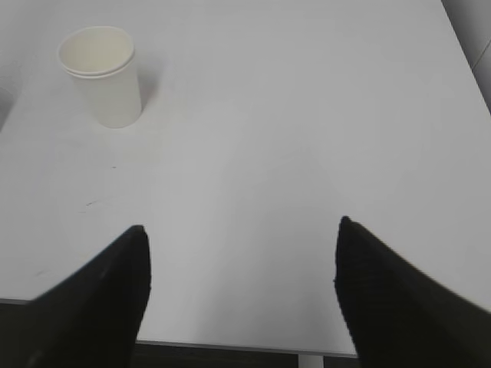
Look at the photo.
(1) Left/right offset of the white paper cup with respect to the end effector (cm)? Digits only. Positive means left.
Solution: +15.1
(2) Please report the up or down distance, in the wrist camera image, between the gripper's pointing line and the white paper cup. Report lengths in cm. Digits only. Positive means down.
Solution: -1.7
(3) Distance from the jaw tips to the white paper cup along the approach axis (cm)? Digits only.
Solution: 32.3
